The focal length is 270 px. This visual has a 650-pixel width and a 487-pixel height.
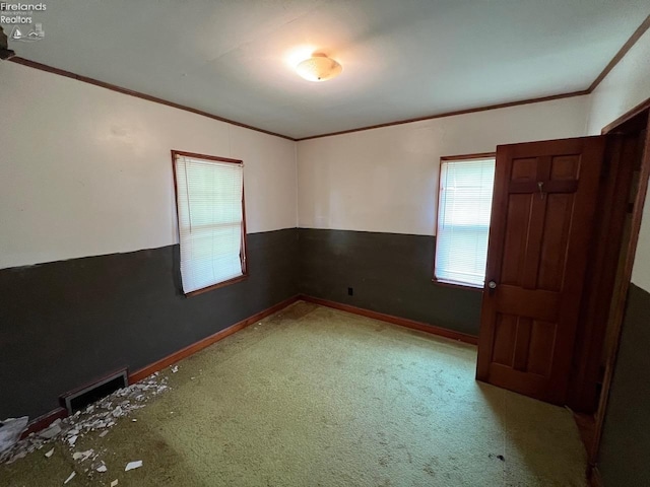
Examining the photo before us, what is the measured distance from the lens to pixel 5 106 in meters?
1.71

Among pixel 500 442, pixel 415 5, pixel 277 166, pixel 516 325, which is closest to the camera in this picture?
pixel 415 5

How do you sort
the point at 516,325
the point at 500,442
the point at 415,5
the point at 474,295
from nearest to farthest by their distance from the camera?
the point at 415,5 < the point at 500,442 < the point at 516,325 < the point at 474,295

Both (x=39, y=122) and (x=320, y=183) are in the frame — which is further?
(x=320, y=183)

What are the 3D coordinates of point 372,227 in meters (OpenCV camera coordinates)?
(0.62, -0.21, 3.58)

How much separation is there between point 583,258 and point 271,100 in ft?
9.15

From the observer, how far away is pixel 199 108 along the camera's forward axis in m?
2.68

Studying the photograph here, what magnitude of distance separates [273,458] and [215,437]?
0.45 m

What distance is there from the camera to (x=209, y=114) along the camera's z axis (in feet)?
9.34

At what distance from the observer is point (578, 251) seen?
1.96 meters

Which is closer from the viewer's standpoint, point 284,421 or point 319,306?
point 284,421

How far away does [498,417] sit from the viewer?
202 cm

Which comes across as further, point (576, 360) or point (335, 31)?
point (576, 360)

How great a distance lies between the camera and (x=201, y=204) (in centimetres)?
284

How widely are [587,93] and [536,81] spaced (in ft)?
1.92

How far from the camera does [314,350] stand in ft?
9.66

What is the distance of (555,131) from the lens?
2455 mm

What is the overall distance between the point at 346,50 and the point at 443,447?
2587mm

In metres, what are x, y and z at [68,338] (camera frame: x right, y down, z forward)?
(-1.92, 0.71, 2.04)

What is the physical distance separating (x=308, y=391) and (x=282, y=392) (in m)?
0.21

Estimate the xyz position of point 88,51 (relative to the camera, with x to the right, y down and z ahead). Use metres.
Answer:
(-1.43, -1.17, 1.65)

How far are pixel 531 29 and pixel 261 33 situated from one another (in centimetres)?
147

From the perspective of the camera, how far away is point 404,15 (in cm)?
136
